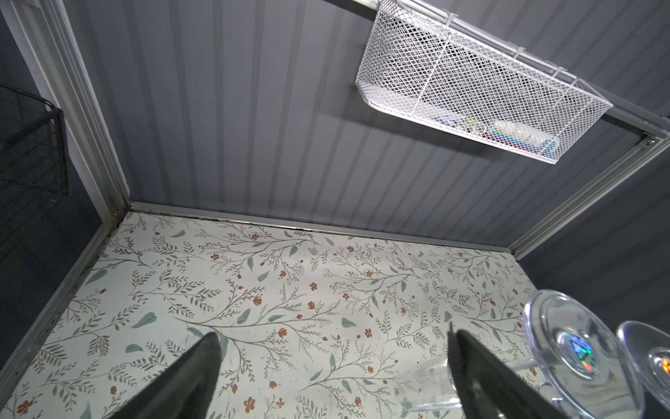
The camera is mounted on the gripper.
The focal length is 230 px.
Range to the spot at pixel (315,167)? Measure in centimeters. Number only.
53.6

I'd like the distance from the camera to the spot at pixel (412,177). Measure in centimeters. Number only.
58.8

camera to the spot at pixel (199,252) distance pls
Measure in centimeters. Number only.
48.3

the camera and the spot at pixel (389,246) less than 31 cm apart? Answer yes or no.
no

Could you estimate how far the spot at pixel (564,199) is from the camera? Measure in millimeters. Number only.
713

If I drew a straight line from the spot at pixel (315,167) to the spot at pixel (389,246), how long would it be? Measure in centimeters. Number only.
29.8

